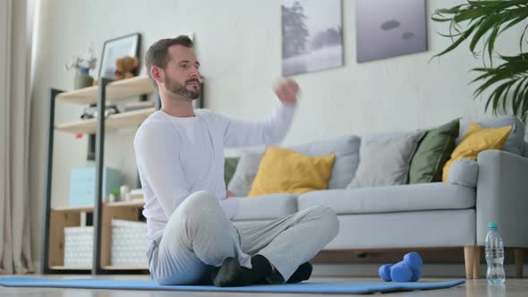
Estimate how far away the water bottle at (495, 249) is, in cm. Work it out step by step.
Edges: (493, 221), (496, 285)
True span ≈ 26.0 cm
Span in pixels = sqrt((496 - 493)^2 + (285 - 221)^2) = 64 px
Focal length ≈ 710 px
Distance from the camera = focal length * true span / span in pixels = 710 * 26.0 / 64 = 288.4 cm
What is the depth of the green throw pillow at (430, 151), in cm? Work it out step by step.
Edges: (454, 119), (426, 182)
True span ≈ 35.6 cm
Span in pixels = sqrt((454 - 426)^2 + (182 - 119)^2) = 69 px
Distance from the camera = focal length * true span / span in pixels = 710 * 35.6 / 69 = 366.3 cm
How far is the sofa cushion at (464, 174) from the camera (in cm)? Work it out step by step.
Edges: (448, 173), (478, 173)
True span ≈ 13.3 cm
Span in pixels = 478 - 448 = 30 px
Distance from the camera = focal length * true span / span in pixels = 710 * 13.3 / 30 = 314.8 cm
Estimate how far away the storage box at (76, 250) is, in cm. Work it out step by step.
Edges: (79, 226), (79, 268)
True span ≈ 31.5 cm
Span in pixels = 268 - 226 = 42 px
Distance from the camera = focal length * true span / span in pixels = 710 * 31.5 / 42 = 532.5 cm
